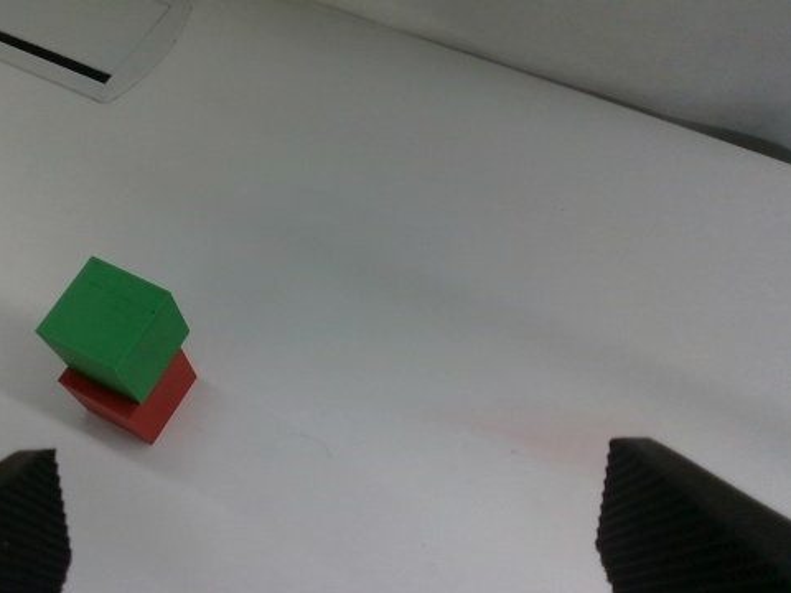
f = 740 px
Input: How far does the TCP still need to travel forward to reach the level of the green cube seen at (112, 328) in cm?
Output: ~25.1cm
Input: Need to know: does aligning with the green cube seen at (112, 328) require a leftward move of the jaws?
Output: Yes
